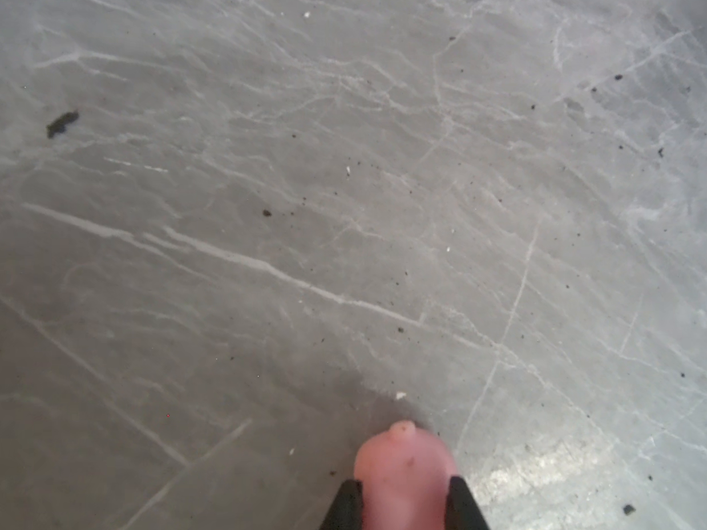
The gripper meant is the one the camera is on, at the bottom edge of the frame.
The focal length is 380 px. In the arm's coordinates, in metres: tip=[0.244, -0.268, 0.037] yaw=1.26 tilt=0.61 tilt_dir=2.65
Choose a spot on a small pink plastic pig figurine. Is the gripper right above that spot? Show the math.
Small pink plastic pig figurine: at (404, 514)
Where the gripper would land: (398, 496)
Error right in the image ≈ 0.001 m
Error up in the image ≈ -0.004 m
Image right, in the arm's axes = (cos(yaw), sin(yaw)) = (cos(1.26), sin(1.26)) = (0.306, 0.952)
Image up, in the arm's axes = (-sin(yaw), cos(yaw)) = (-0.952, 0.306)
Move = error right * image right + error up * image up = 0.001 * (0.306, 0.952) + (-0.004) * (-0.952, 0.306) = (0.004, 0.000) m
New position = tip + move = (0.244, -0.268) + (0.004, 0.000) = (0.248, -0.268) m
Length of the move = sqrt(0.004^2 + 0.000^2) = 0.004 m
Lined up (within 0.02 m)? 0.004 < 0.02, so yes
